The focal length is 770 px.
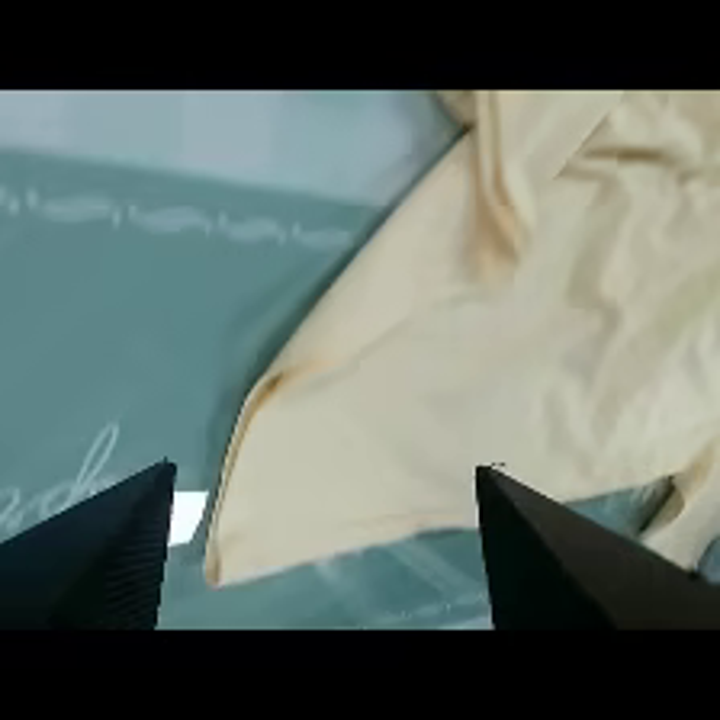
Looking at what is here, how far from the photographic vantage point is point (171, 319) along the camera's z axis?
293mm

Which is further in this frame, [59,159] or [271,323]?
[271,323]

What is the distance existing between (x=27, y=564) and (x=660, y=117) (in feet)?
1.456

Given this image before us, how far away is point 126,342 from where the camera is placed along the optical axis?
28.5cm

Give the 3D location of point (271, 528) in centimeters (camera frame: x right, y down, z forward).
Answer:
(-2.9, 7.3, 35.9)

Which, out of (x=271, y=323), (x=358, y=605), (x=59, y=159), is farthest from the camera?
(x=358, y=605)

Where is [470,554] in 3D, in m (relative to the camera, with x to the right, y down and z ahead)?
(0.083, 0.111, 0.470)

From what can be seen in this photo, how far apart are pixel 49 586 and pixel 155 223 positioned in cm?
21.9

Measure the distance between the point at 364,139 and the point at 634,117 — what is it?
184mm

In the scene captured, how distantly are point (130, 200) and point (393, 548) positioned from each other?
0.242 meters

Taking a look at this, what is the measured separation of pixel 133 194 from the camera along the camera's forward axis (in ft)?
0.884

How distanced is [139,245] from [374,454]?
16.4cm

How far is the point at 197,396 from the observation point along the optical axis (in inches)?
12.26

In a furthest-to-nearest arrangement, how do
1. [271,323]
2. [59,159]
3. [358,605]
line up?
[358,605]
[271,323]
[59,159]

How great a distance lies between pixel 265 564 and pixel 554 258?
22.2 cm

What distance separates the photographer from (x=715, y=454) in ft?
1.989

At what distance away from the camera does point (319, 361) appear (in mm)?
342

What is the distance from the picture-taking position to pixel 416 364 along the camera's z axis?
1.248 feet

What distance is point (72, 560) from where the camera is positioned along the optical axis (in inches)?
3.18

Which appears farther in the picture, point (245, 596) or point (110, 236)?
point (245, 596)

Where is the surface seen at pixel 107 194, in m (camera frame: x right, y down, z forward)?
(-0.078, -0.061, 0.264)

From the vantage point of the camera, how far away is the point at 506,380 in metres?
0.428
